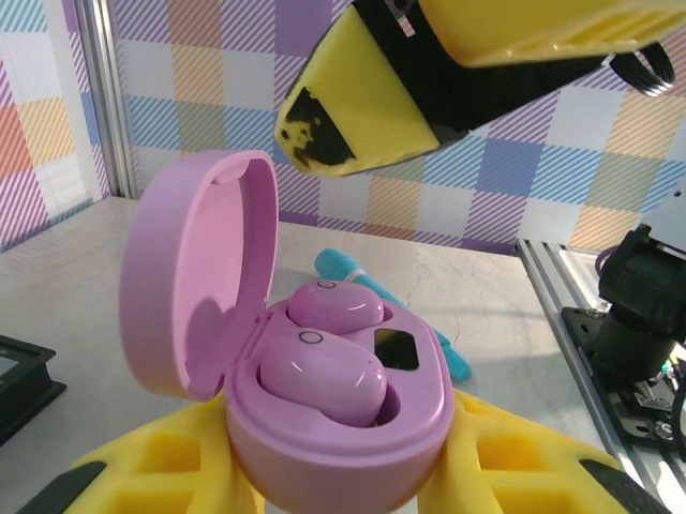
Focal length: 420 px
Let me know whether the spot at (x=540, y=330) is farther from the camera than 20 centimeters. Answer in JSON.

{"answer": true}

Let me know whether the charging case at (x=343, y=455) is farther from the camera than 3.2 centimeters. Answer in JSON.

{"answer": true}

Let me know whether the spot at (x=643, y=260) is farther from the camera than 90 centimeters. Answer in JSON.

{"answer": false}

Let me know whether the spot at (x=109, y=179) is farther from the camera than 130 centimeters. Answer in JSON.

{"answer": false}

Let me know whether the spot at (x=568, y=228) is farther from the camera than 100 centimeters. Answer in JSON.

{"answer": false}

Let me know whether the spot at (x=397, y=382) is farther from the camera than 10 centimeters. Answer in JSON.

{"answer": false}

